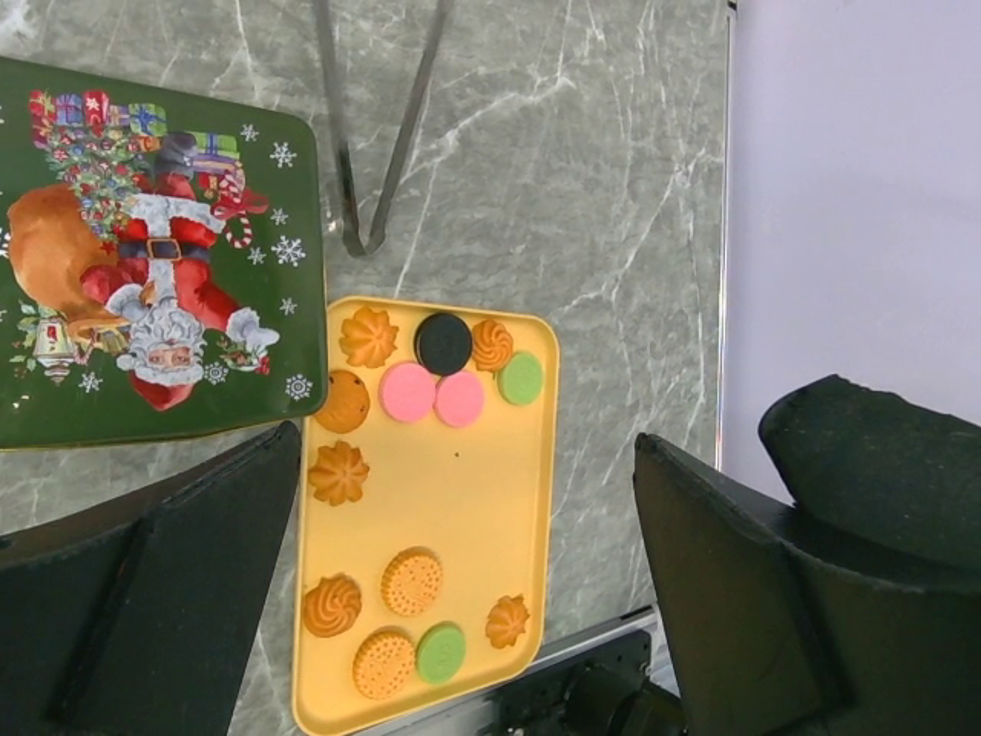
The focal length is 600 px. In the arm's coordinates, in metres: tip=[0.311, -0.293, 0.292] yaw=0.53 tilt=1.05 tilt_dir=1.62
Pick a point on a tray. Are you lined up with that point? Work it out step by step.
Tray: pixel (465, 494)
Going straight down, the gripper lands at: (229, 401)
Gap right in the image ≈ 0.198 m
Gap up in the image ≈ -0.081 m
Image right, in the arm's axes = (cos(yaw), sin(yaw)) = (cos(0.53), sin(0.53)) = (0.863, 0.506)
Image up, in the arm's axes = (-sin(yaw), cos(yaw)) = (-0.506, 0.863)
Move = gap right * image right + gap up * image up = 0.198 * (0.863, 0.506) + (-0.081) * (-0.506, 0.863) = (0.212, 0.030) m
New position = tip + move = (0.311, -0.293) + (0.212, 0.030) = (0.523, -0.263) m
Distance to move = sqrt(0.212^2 + 0.030^2) = 0.214 m
Lined up (within 0.02 m)? 0.214 >= 0.02, so no
